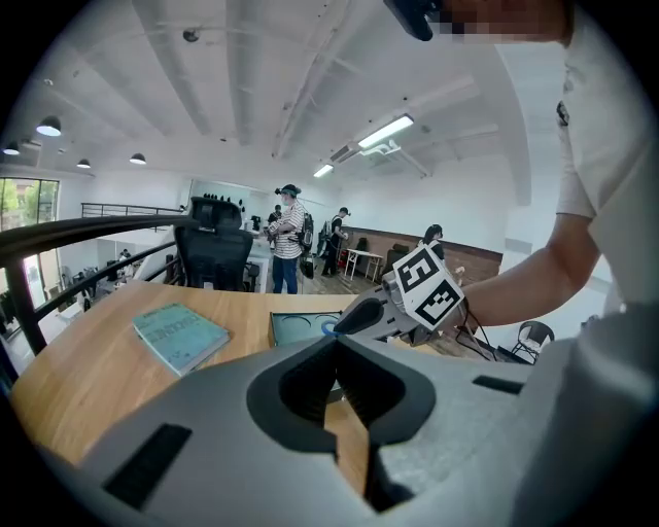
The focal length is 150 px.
viewer distance to the point at (337, 147) (meters) = 3.6
camera depth of the point at (271, 169) (meters) = 4.9
camera depth of the point at (254, 129) (meters) = 3.3
range to the point at (428, 182) (meters) = 2.9
the point at (344, 200) depth (from camera) (meters) = 5.7
